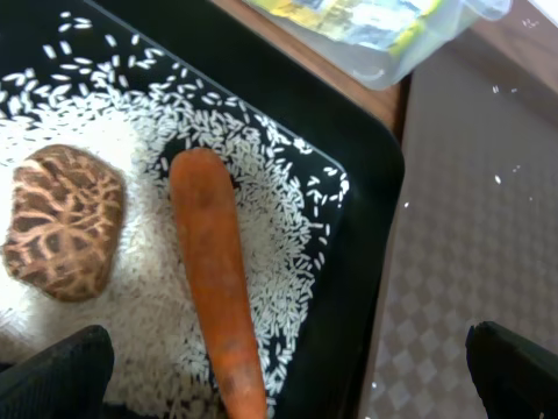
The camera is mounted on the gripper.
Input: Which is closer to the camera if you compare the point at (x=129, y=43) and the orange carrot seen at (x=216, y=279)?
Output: orange carrot seen at (x=216, y=279)
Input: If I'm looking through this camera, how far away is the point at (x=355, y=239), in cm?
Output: 22.1
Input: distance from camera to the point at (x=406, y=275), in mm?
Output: 239
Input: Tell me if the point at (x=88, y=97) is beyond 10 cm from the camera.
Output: yep
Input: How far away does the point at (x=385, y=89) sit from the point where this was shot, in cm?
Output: 28.1
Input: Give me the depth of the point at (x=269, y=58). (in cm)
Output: 20.5
